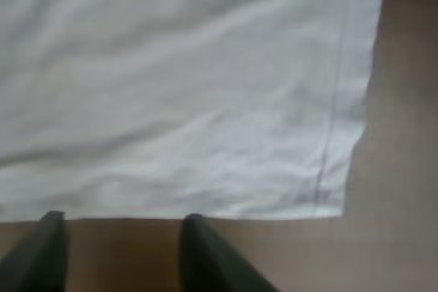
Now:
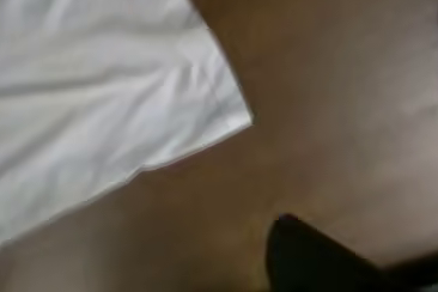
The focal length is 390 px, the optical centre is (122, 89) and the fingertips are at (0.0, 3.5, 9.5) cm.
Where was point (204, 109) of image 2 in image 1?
[299, 189]
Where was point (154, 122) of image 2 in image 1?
[240, 179]
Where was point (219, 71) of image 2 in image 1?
[340, 163]
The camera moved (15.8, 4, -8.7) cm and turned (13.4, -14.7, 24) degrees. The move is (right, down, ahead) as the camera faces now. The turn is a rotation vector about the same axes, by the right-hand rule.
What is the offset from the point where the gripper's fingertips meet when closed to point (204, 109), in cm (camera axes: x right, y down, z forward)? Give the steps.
Match in image 1: (299, 189)
Lens distortion: small
Corrected for the turn = (299, 189) rotated by (-13.4, 14.7, -24) degrees = (515, 191)
Shift in x = 515 - 204 = 311 px
Pixels from centre = 515 - 122 = 393 px
Depth = (focal length × move right - pixels from centre × move ahead) / shift = (390 × 15.8 - 393 × (-8.7)) / 311 = (6162 - (-3419.1)) / 311 = 9581.1 / 311 = 30.8 cm
Right of the camera = (x - centre x) × depth / focal length = (204 - 122) × 30.8 / 390 = 6.5 cm
Down from the camera = (y - centre y) × depth / focal length = (109 - 89) × 30.8 / 390 = 1.6 cm
From the fingertips = (right, down, depth) - fingertips = (6.5, 1.6, 30.8) - (0.0, 3.5, 9.5) = (6.5, -1.9, 21.3) cm
Would closing now pinch that exact spot? no
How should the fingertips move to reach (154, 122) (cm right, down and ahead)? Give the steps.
Match in image 1: (240, 179)
Lens distortion: small
Corrected for the turn = (240, 179) rotated by (-13.4, 14.7, -24) degrees = (429, 206)
Shift in x = 429 - 154 = 275 px
Pixels from centre = 429 - 122 = 307 px
Depth = (focal length × move right - pixels from centre × move ahead) / shift = (390 × 15.8 - 307 × (-8.7)) / 275 = (6162 - (-2670.9)) / 275 = 8832.9 / 275 = 32.1 cm
Right of the camera = (x - centre x) × depth / focal length = (154 - 122) × 32.1 / 390 = 2.6 cm
Down from the camera = (y - centre y) × depth / focal length = (122 - 89) × 32.1 / 390 = 2.7 cm
From the fingertips = (right, down, depth) - fingertips = (2.6, 2.7, 32.1) - (0.0, 3.5, 9.5) = (2.6, -0.8, 22.6) cm
Would closing now pinch that exact spot? no
